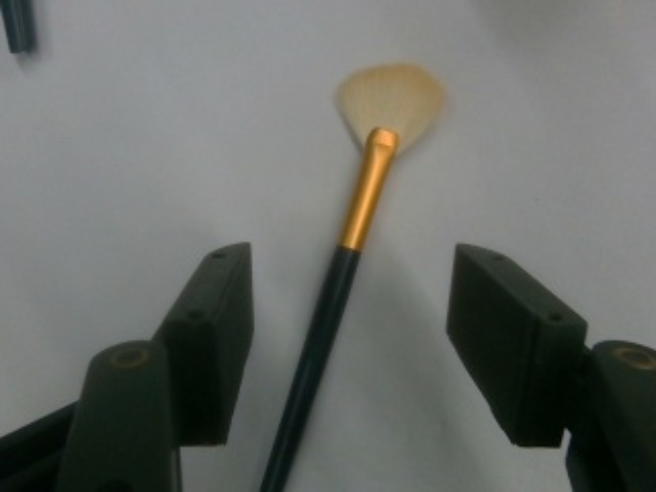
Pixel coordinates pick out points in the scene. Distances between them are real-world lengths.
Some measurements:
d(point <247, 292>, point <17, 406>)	8 cm
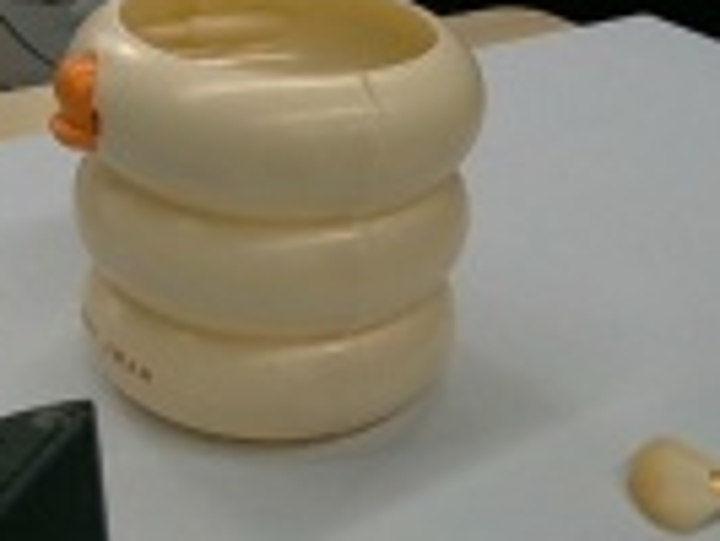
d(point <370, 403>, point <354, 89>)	8 cm
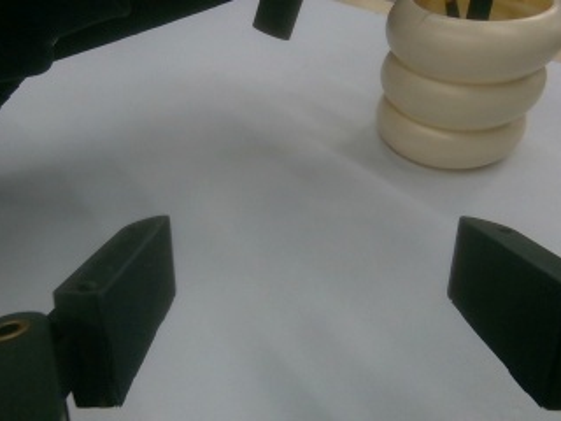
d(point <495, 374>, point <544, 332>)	12 cm
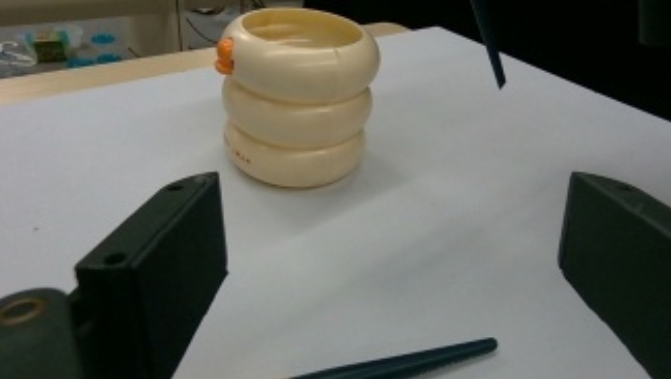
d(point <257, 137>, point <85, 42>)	208 cm
